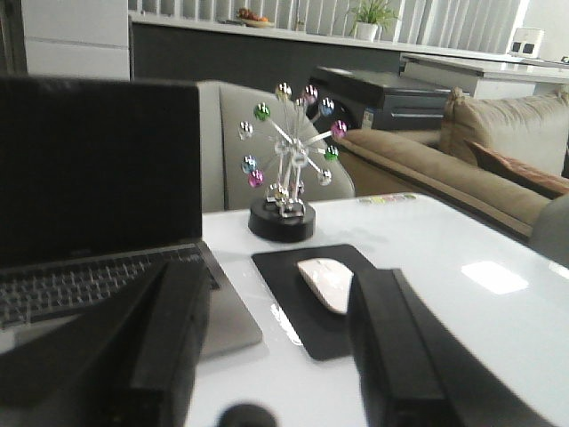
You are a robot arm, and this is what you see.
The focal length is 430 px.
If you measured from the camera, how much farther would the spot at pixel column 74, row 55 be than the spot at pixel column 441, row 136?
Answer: 1037 mm.
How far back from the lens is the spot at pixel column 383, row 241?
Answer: 699 mm.
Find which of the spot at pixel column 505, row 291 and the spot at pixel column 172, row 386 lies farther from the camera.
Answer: The spot at pixel column 505, row 291.
